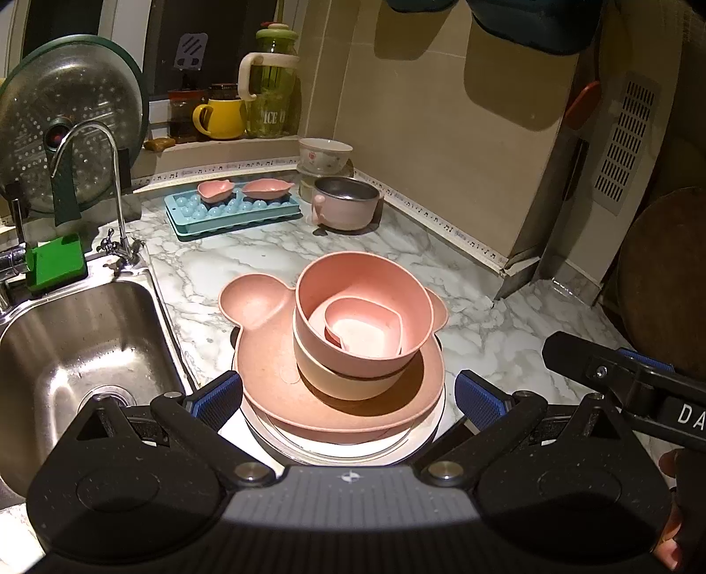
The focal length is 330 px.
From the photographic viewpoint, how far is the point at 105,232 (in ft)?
1.566

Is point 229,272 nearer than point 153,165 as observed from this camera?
Yes

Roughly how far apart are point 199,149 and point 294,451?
571 mm

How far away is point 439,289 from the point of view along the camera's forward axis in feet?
1.705

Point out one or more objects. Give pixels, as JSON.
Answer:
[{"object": "green glass pitcher", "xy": [269, 88]}]

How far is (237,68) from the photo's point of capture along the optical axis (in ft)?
1.738

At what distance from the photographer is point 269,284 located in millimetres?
348

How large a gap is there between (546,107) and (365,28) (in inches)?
17.12

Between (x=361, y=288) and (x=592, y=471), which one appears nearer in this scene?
(x=592, y=471)

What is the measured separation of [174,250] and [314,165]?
0.324 metres

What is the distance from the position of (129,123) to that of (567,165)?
2.485 feet

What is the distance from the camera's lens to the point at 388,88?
56.0cm

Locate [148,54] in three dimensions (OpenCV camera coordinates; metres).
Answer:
(-0.399, -0.476, 0.435)

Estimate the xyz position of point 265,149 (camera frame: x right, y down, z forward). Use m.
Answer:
(-0.179, -0.310, 0.651)

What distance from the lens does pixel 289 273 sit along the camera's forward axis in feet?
1.569

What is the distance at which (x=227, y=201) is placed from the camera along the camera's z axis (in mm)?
580

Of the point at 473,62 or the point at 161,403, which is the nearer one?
the point at 161,403

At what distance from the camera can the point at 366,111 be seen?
62.8 centimetres
